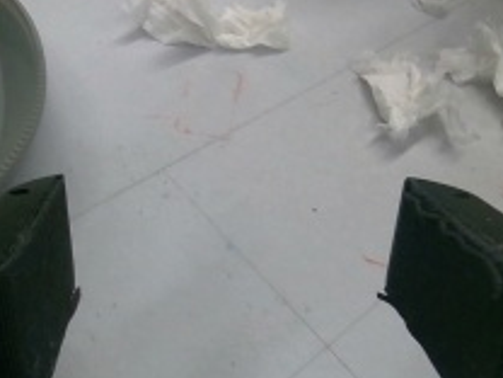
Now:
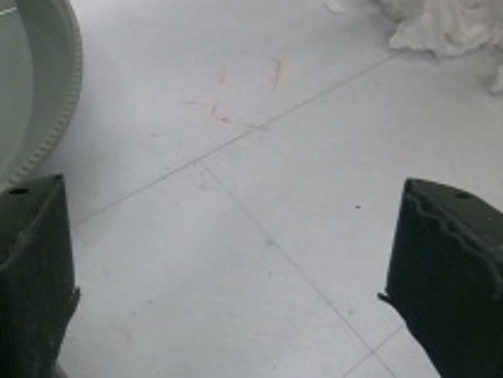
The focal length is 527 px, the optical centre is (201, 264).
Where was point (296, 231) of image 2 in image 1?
[254, 235]
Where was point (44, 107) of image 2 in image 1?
[13, 124]
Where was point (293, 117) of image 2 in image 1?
[253, 127]
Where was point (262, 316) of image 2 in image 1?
[221, 315]
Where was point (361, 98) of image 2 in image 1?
[319, 107]
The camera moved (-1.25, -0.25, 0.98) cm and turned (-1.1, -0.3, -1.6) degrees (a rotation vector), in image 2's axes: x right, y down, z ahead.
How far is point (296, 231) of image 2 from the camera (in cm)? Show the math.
Match in image 1: (254, 235)
Lens distortion: small
With the camera's turn undone = (254, 235) rotated by (1.1, 0.3, 1.6) degrees = (258, 226)
Shift in x = 258 - 296 = -38 px
Pixels from centre = 258 - 201 = 57 px
Depth = (focal length * move right - pixels from centre * move ahead) / shift = (527 * (-1.25) - 57 * 0.98) / (-38) = (-658.75 - 55.86) / (-38) = -714.61 / (-38) = 18.8 cm
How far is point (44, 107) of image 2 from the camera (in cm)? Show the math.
Match in image 1: (13, 124)
Lens distortion: small
With the camera's turn undone = (13, 124) rotated by (1.1, 0.3, 1.6) degrees = (19, 108)
Shift in x = 19 - 44 = -25 px
Pixels from centre = 19 - 201 = -182 px
Depth = (focal length * move right - pixels from centre * move ahead) / shift = (527 * (-1.25) - (-182) * 0.98) / (-25) = (-658.75 - (-178.36)) / (-25) = -480.39 / (-25) = 19.2 cm
